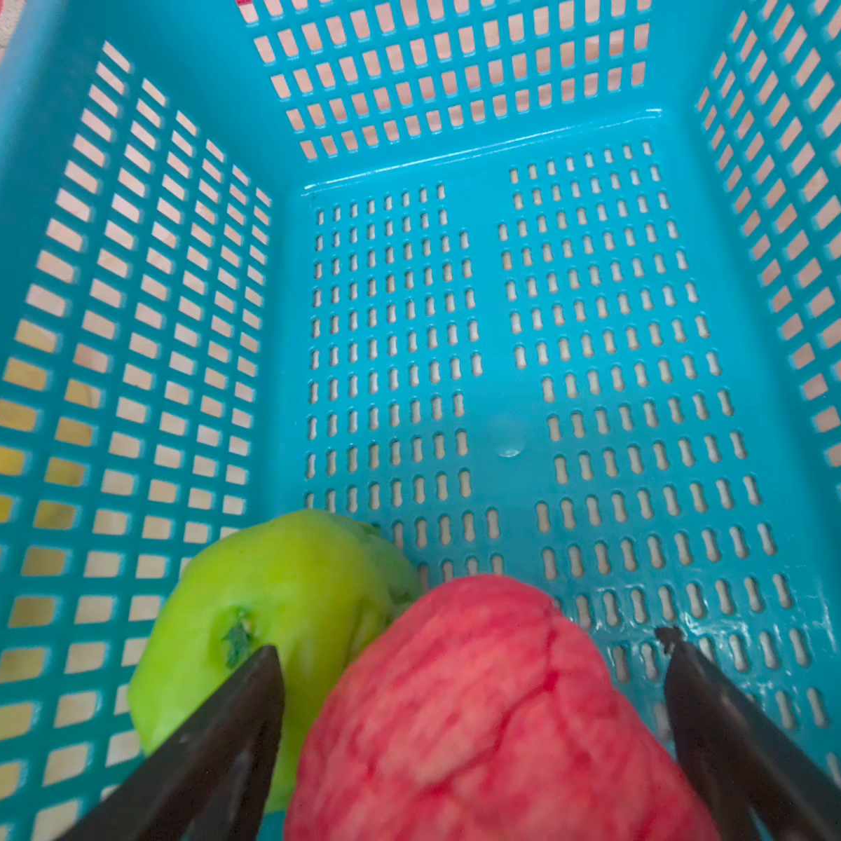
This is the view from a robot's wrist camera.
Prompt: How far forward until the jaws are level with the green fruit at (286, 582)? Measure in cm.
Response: Approximately 1.8 centimeters.

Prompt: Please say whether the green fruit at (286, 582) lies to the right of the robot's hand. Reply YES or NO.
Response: NO.

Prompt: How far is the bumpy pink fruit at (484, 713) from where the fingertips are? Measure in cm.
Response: 2.0 centimeters, roughly.

